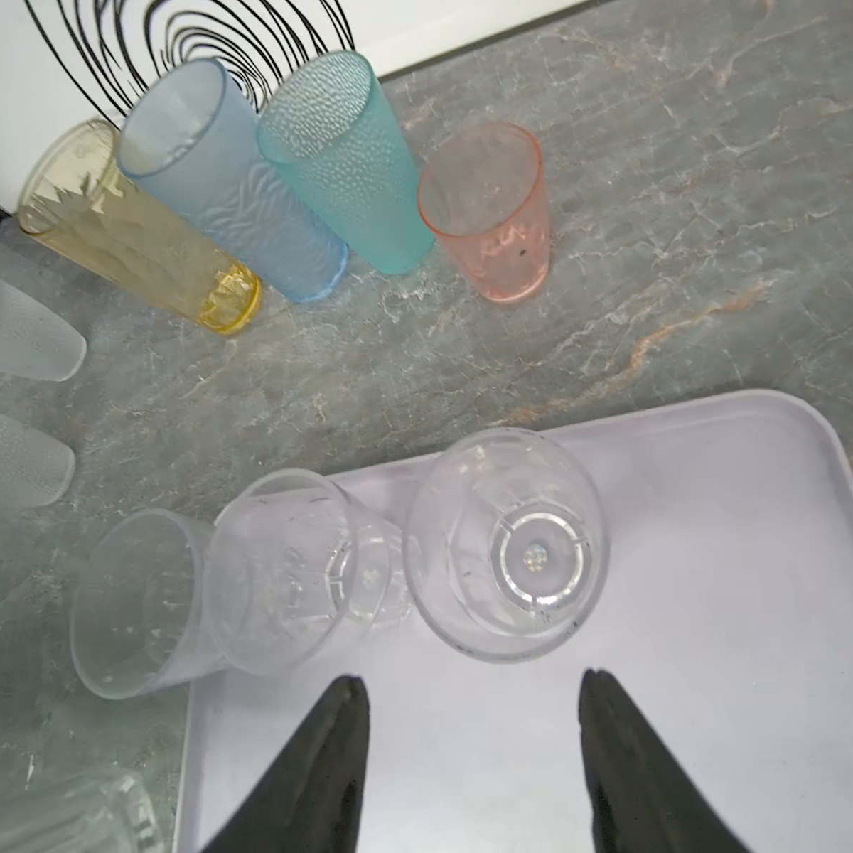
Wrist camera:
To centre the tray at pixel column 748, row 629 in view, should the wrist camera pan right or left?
right

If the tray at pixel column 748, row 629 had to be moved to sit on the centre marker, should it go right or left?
left

